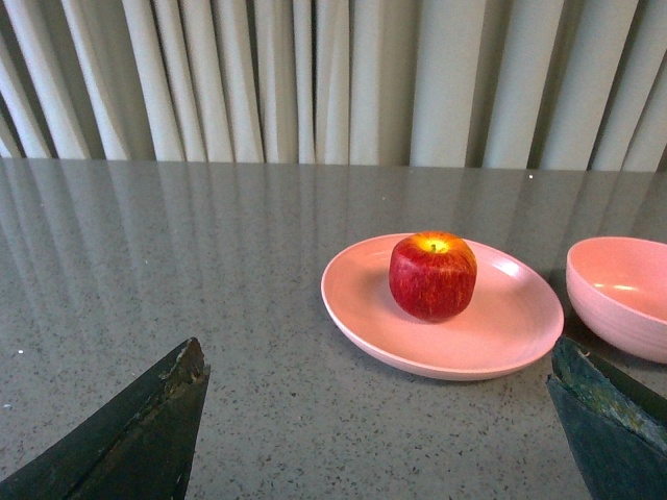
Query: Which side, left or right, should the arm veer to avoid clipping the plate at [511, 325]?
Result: left
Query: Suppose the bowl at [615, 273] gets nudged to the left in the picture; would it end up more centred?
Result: yes
